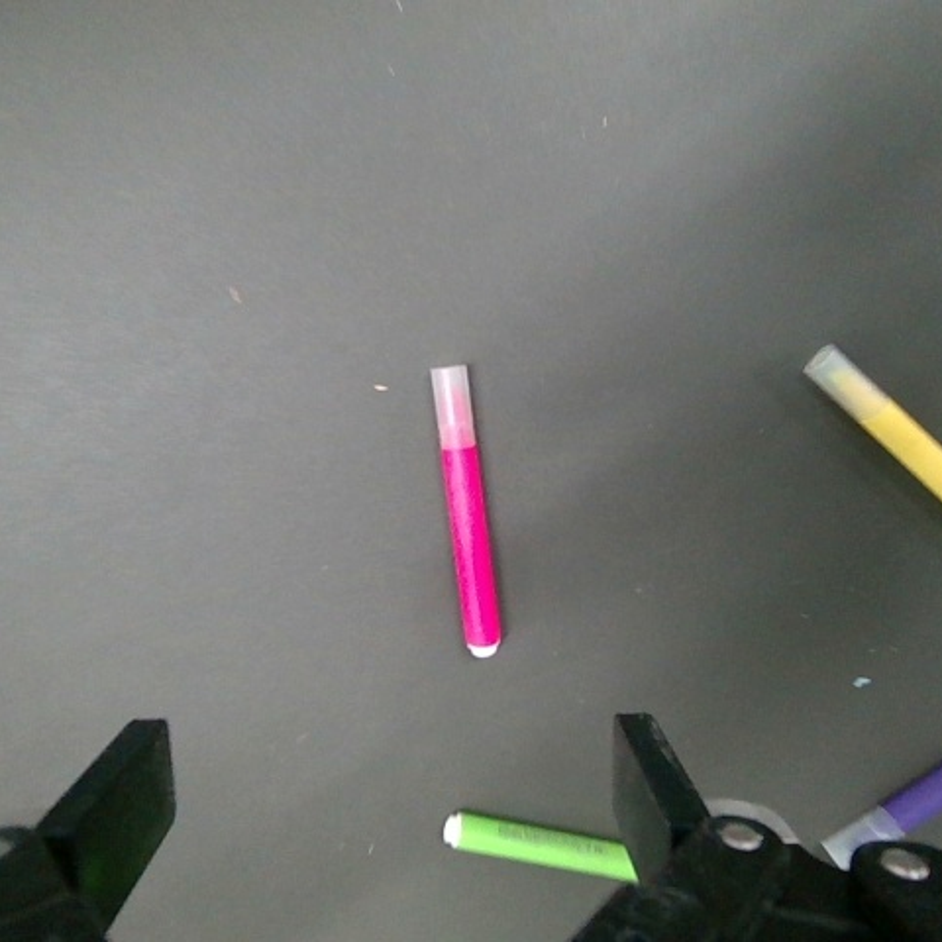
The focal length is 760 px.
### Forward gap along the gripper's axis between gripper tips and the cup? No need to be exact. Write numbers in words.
Not in this picture.

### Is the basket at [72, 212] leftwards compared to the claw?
Basket not visible.

